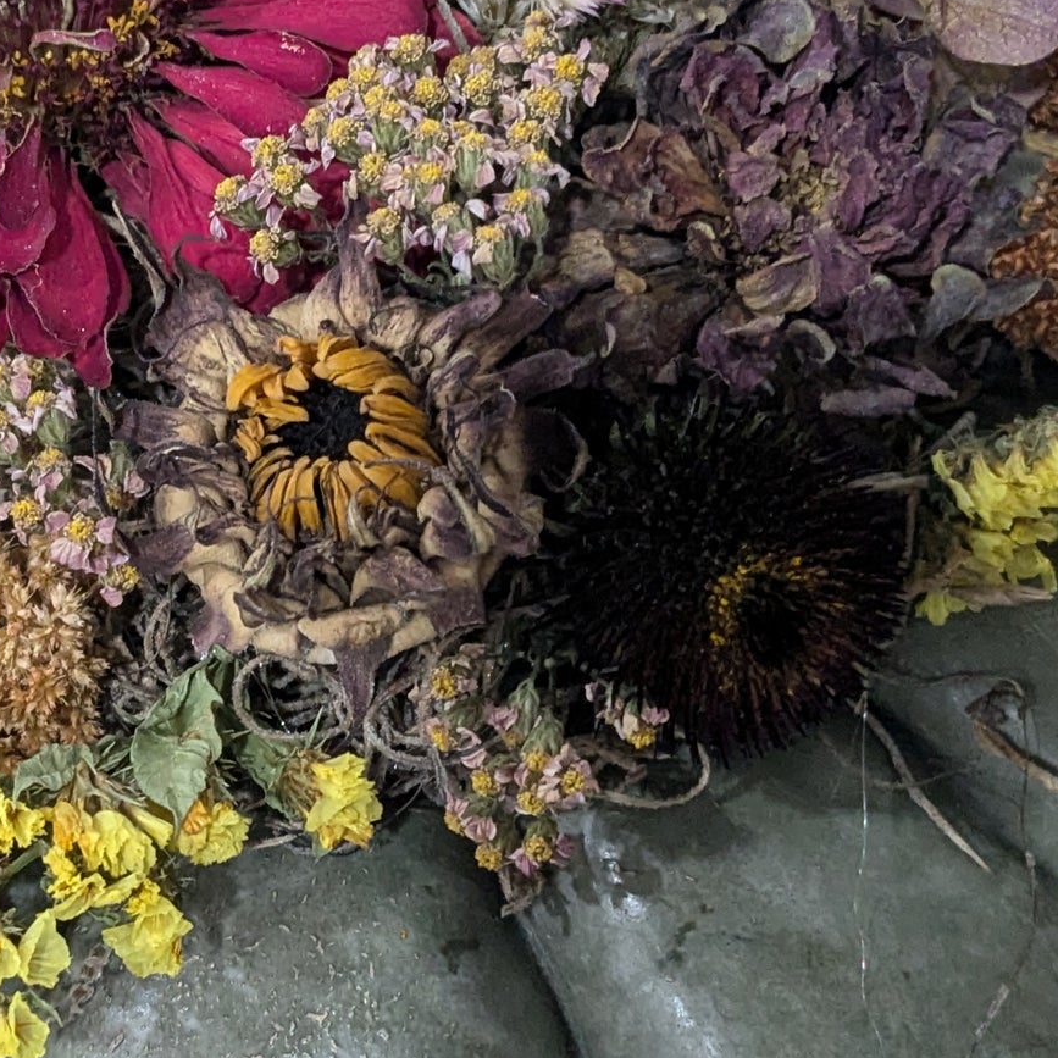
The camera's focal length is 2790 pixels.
Prompt: Tell me if the spiky seed cone is wider than 0.05 meters.
Response: Nope

Prompt: With the gripper opened to 0.1 meters, will the dried sunflower head at [342, 465] fit between the fingers?
Response: Yep

